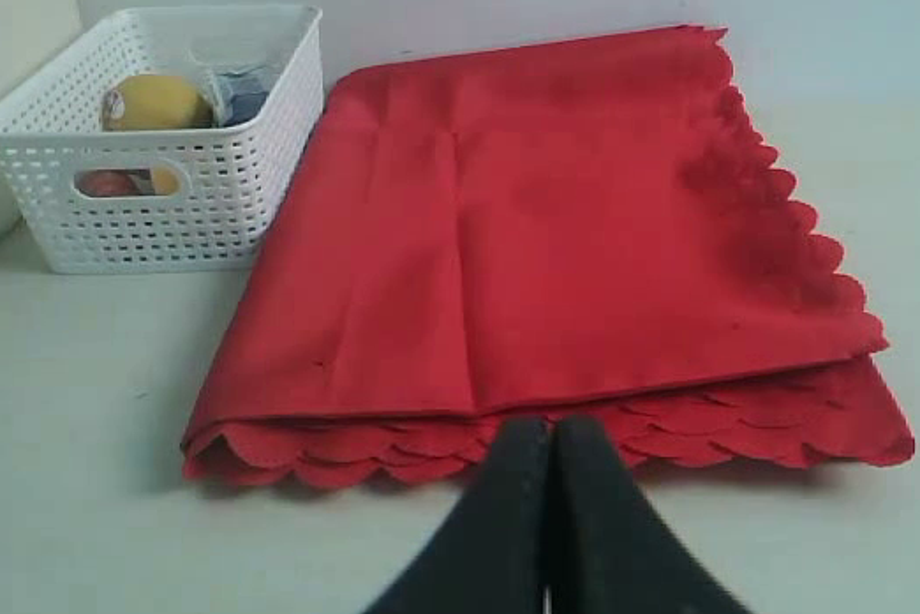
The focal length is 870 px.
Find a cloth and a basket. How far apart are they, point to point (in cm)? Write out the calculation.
Cloth: at (549, 237), depth ≈ 50.0 cm
Basket: at (161, 187), depth ≈ 46.4 cm
Difference in the image plane ≈ 20.8 cm
Depth difference = 50.0 - 46.4 = 3.6 cm
Total distance = sqrt(difference in the image plane^2 + depth difference^2) = sqrt(20.8^2 + 3.6^2) = 21.1 cm
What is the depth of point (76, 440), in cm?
38.0
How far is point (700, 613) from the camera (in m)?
0.072
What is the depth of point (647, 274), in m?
0.464
